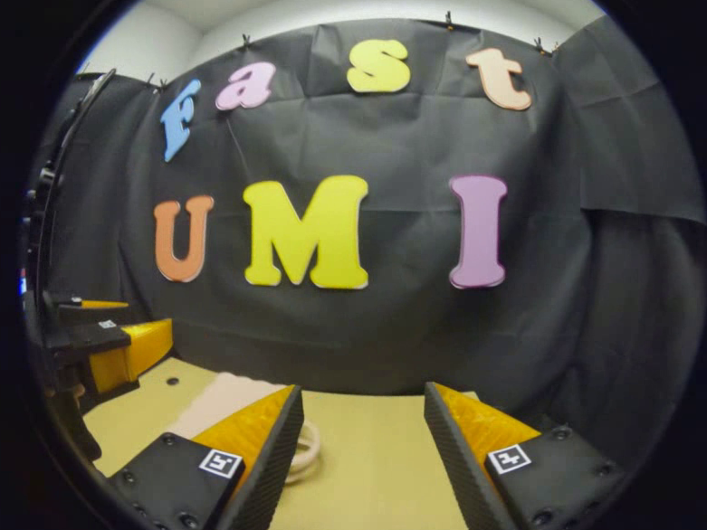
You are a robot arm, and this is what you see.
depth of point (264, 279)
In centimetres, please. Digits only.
83.5
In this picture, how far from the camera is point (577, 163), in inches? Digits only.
29.2
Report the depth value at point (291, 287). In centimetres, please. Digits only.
82.7
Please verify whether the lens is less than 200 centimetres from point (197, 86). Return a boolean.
True
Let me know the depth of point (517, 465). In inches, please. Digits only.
2.4
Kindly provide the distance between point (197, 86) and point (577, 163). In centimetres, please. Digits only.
148.1
